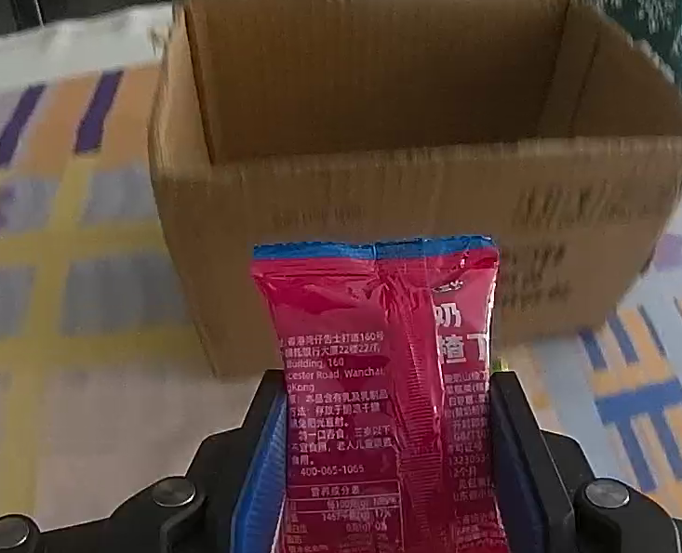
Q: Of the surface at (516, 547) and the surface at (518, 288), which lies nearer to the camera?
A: the surface at (516, 547)
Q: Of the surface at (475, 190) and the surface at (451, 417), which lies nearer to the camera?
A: the surface at (451, 417)
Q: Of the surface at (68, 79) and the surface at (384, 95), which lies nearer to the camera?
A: the surface at (384, 95)
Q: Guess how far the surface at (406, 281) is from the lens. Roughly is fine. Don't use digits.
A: twelve centimetres
